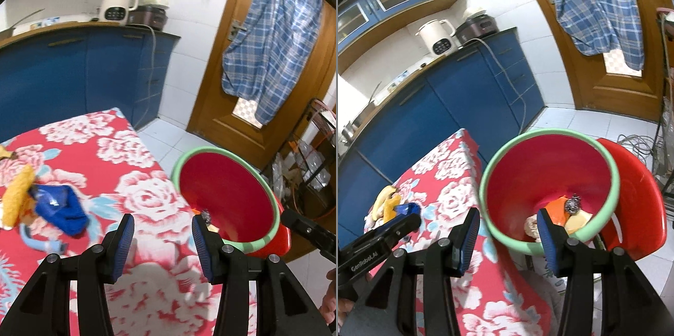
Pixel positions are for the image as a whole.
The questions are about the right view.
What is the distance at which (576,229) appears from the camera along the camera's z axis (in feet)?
1.234

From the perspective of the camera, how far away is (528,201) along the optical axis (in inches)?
17.19

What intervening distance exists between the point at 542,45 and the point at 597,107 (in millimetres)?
624

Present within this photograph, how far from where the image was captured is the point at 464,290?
0.162 m

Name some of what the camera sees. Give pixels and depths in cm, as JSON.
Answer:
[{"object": "red bin", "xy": [549, 181], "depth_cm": 41.9}, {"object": "steel-wool ball", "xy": [572, 205], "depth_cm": 39.6}]

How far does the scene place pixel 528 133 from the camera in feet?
1.094

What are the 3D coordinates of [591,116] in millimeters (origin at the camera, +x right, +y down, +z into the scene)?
(658, -403, 1050)

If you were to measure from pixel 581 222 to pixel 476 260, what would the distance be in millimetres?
317

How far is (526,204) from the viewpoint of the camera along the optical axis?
1.428 ft

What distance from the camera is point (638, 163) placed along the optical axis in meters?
0.221

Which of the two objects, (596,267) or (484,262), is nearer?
(596,267)

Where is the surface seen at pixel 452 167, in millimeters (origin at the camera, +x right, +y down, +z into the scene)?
(-126, -1, 358)

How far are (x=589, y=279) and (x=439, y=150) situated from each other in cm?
48.4

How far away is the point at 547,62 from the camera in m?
0.973

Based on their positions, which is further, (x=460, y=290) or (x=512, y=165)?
(x=512, y=165)

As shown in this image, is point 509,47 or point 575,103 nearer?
point 509,47

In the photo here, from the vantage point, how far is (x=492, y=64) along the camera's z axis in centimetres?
84.7

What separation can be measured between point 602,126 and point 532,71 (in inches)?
27.47
